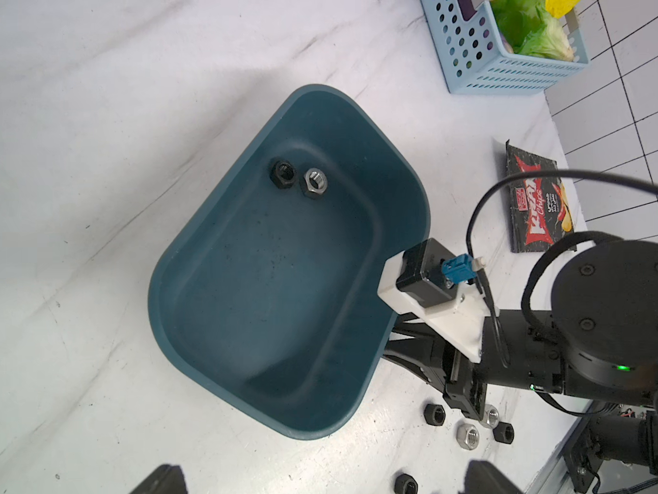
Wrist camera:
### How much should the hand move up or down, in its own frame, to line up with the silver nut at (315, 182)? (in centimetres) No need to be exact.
Up 3 centimetres.

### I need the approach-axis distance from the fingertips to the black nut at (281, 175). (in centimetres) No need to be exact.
25 centimetres.

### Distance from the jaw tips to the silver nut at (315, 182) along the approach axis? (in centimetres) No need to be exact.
27 centimetres.

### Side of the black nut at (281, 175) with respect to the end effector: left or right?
Left.

